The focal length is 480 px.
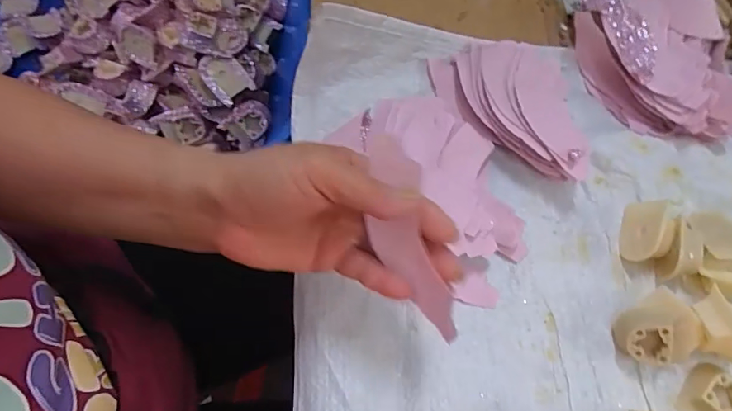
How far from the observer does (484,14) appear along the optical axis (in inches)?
17.78

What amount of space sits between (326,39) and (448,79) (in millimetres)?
112

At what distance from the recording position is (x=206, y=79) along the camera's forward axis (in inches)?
21.55

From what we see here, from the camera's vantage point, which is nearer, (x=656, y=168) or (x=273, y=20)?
(x=656, y=168)

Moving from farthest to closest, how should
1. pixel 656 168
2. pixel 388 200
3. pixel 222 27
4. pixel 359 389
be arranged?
pixel 222 27 → pixel 656 168 → pixel 359 389 → pixel 388 200

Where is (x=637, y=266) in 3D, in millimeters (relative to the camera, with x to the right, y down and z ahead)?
(222, 50, 368)

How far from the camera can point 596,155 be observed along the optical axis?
40.1 cm

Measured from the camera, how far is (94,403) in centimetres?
25.1

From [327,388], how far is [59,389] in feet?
0.52

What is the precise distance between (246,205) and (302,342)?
137 millimetres

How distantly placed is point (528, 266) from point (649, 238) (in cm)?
9.6

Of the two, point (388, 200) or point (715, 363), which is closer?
point (388, 200)

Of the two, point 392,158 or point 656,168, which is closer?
point 392,158

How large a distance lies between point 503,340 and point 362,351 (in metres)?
0.11

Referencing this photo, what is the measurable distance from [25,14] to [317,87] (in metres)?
0.53

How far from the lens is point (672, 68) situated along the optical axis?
15.27 inches

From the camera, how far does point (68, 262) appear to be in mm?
346

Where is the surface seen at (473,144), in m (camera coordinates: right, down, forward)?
(0.090, -0.049, 0.388)

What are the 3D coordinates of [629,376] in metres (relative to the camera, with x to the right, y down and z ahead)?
(0.201, 0.130, 0.337)

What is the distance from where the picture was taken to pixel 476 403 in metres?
0.33

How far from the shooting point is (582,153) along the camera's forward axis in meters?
0.36

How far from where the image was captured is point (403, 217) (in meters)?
0.26

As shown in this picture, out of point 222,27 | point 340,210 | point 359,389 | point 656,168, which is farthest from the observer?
point 222,27
